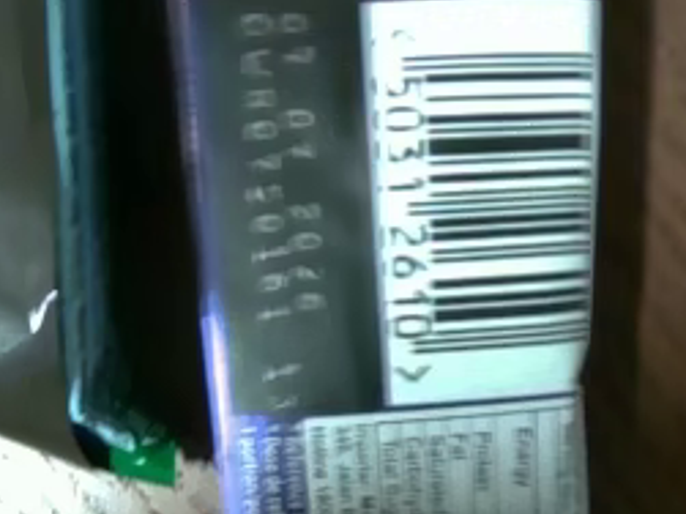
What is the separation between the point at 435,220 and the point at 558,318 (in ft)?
0.04

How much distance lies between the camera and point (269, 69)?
68 mm

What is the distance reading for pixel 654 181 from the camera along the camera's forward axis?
0.08 m

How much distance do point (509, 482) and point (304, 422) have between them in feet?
0.06

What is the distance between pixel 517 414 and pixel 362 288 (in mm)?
16

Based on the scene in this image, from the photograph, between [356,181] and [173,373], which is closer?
[356,181]

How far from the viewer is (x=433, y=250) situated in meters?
0.07

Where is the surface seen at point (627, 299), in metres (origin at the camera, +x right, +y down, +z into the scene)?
(0.028, 0.004, 0.085)

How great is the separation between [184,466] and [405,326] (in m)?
0.04

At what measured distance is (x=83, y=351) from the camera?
75mm

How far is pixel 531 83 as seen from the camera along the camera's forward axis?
68mm

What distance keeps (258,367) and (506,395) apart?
2.0 centimetres

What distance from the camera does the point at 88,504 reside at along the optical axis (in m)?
0.09

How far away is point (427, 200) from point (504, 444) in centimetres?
2.1

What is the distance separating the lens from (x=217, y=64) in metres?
0.07

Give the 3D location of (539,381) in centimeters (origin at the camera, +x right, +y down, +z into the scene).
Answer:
(1.6, 1.0, 7.0)

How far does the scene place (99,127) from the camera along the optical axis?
7.7 centimetres

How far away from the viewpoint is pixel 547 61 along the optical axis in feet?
0.22

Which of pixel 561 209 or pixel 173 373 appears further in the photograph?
pixel 173 373

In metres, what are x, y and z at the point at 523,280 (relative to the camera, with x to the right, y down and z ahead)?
(0.014, 0.002, 0.070)
